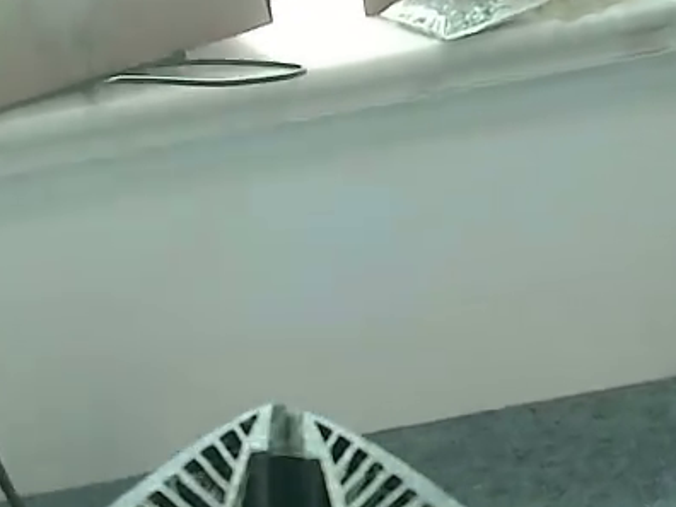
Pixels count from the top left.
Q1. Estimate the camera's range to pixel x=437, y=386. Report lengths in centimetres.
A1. 51.1 centimetres

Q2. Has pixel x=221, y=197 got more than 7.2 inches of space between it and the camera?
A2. Yes

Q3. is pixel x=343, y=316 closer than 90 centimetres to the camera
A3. Yes

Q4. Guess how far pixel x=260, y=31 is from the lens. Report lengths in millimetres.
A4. 430 millimetres

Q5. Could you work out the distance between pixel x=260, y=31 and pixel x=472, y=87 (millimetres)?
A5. 126 millimetres

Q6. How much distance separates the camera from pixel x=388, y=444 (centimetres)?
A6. 51.9 centimetres

